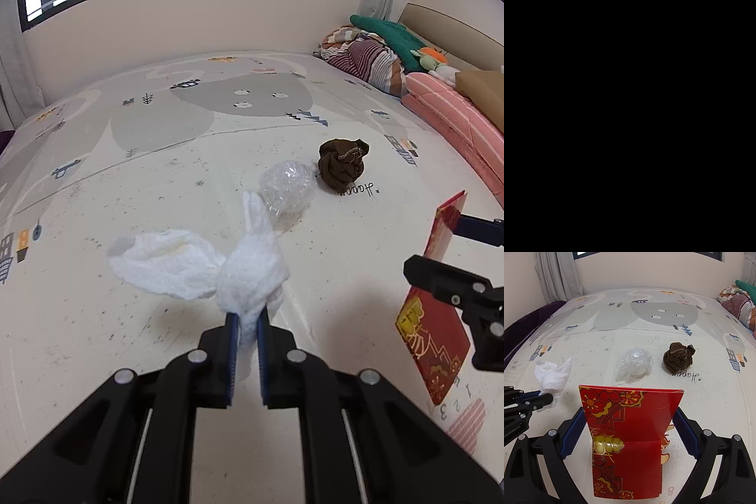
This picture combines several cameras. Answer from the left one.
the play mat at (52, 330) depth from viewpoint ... 8.1 inches
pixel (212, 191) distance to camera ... 12.4 inches
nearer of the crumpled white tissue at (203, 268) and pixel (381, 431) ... pixel (381, 431)
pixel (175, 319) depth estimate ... 9.2 inches
